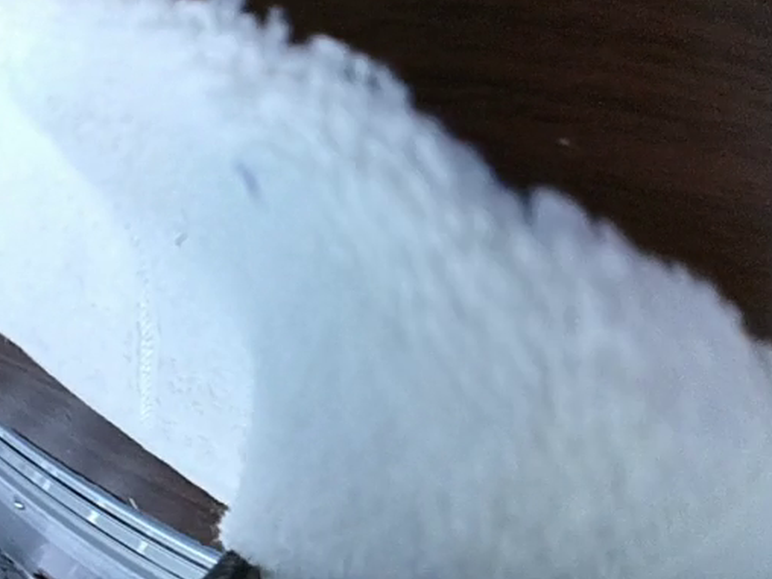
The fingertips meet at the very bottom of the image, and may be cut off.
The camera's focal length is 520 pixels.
* **the cloth located at (500, 409) left-right relation to gripper:** Right.
